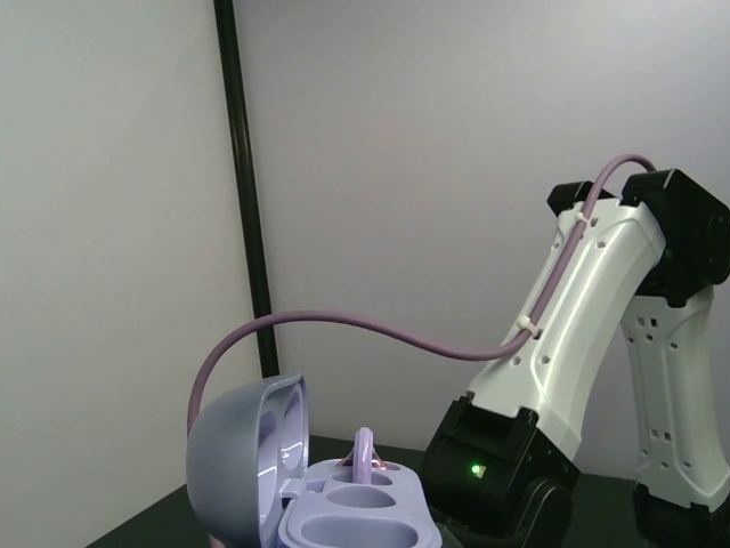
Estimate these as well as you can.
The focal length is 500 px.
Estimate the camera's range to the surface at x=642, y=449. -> 44.7 cm
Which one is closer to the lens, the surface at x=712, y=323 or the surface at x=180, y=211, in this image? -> the surface at x=712, y=323
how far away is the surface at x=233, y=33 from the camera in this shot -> 102.7 cm
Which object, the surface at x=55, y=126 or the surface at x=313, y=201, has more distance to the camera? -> the surface at x=313, y=201
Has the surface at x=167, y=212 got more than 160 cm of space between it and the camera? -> no
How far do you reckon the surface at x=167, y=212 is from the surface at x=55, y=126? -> 22.7 cm
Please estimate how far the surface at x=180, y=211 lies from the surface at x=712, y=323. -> 88.7 cm
